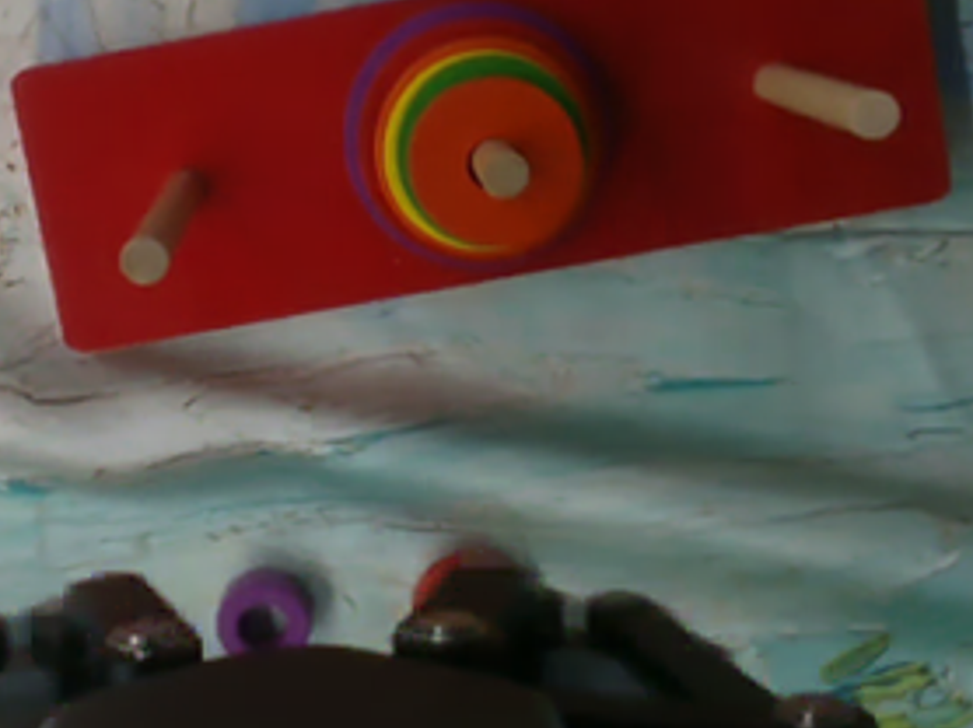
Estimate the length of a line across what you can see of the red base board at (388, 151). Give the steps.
Actual size ≈ 17.9 cm
Edges: (40, 216), (931, 50)
Size in pixels = √((931 - 40)² + (216 - 50)²) = 906 px
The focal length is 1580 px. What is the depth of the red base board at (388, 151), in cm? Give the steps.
Depth = focal length × actual size / size in pixels = 1580 × 17.9 / 906 = 31.2 cm
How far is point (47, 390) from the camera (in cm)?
32.8
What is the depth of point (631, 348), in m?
0.327
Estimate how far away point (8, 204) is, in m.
0.324
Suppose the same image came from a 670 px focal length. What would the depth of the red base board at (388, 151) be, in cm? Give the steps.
Depth = focal length × actual size / size in pixels = 670 × 17.9 / 906 = 13.2 cm
